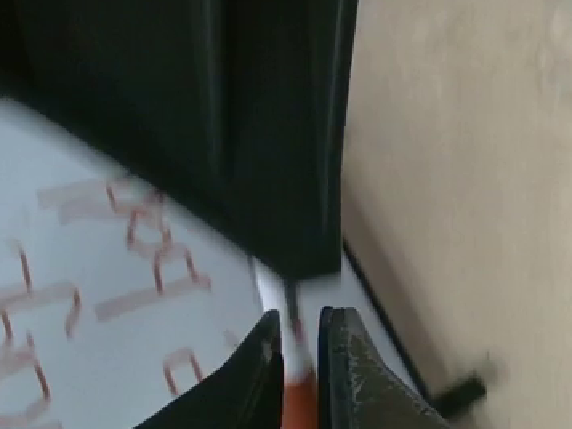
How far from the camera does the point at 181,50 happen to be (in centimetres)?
11.8

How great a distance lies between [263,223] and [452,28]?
27.1 cm

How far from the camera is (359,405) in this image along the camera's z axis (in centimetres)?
9.2

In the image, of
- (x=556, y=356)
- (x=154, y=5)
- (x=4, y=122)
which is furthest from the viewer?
(x=4, y=122)

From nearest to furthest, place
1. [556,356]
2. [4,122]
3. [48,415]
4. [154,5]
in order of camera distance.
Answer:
[154,5] → [48,415] → [556,356] → [4,122]

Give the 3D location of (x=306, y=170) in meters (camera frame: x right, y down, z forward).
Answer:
(0.004, -0.009, 0.135)

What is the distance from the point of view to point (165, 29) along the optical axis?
0.382 feet

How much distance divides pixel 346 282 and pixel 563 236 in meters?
0.11

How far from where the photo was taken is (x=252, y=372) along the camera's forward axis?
105 millimetres

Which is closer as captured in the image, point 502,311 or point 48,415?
point 48,415

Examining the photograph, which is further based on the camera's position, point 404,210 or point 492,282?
point 404,210

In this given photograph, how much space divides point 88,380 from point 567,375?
0.22m

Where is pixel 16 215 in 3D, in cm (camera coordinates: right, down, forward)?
(-12.3, 0.0, 32.9)

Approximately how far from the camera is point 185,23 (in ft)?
0.38

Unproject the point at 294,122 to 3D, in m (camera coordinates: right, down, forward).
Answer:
(0.002, -0.017, 0.129)

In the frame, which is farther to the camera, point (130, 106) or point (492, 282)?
point (492, 282)

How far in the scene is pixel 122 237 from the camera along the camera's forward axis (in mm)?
337

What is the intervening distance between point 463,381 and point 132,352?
0.15m

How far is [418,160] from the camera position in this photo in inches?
14.69

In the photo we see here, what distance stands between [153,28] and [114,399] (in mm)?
219

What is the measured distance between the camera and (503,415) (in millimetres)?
334

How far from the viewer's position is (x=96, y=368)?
0.30 metres

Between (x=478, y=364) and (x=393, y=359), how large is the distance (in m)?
0.04
